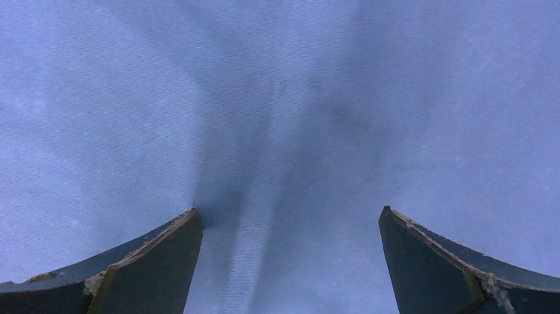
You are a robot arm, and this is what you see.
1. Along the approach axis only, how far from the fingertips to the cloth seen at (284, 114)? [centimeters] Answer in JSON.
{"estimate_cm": 4.1}
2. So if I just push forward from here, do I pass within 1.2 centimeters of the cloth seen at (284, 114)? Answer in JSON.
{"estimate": false}
